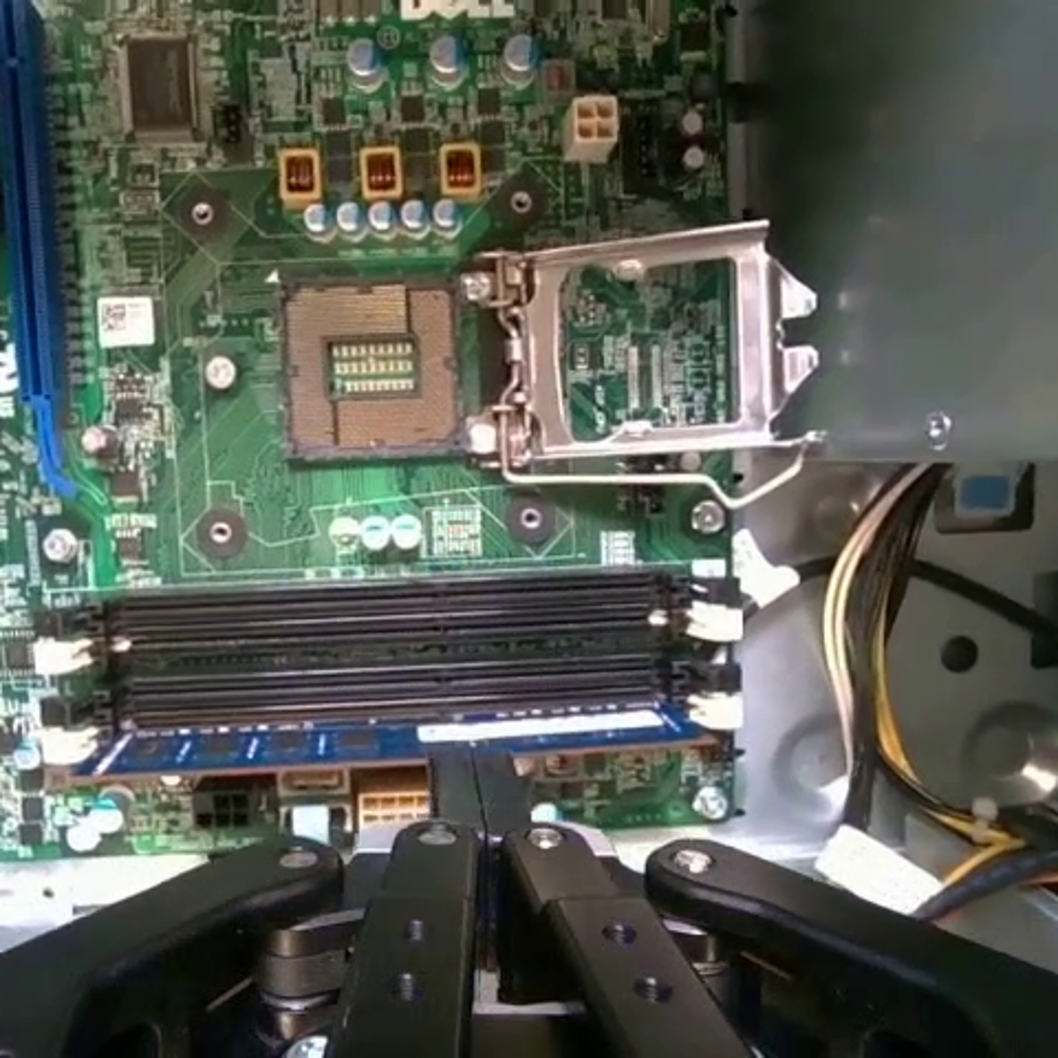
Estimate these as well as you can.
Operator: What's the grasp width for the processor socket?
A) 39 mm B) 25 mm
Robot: A) 39 mm
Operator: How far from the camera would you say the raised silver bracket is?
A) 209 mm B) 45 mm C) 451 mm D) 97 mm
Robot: A) 209 mm
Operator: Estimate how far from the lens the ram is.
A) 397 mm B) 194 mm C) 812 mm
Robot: B) 194 mm
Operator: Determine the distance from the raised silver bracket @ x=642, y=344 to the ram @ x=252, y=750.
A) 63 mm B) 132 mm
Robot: B) 132 mm
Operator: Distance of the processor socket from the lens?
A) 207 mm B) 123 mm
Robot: A) 207 mm
